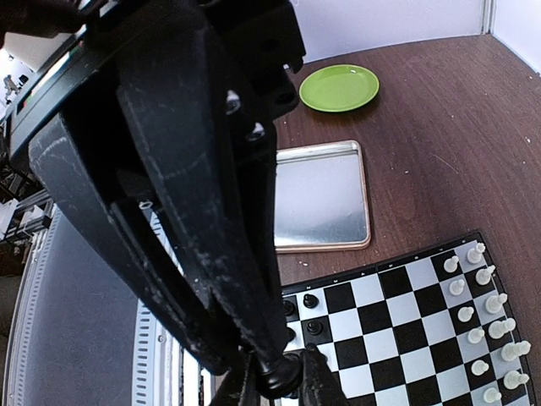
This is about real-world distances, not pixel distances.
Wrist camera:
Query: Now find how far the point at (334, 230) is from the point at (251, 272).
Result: ~31.3 cm
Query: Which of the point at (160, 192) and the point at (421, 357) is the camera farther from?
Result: the point at (421, 357)
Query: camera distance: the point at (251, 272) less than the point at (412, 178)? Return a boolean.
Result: true
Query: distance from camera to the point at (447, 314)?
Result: ~24.8 cm
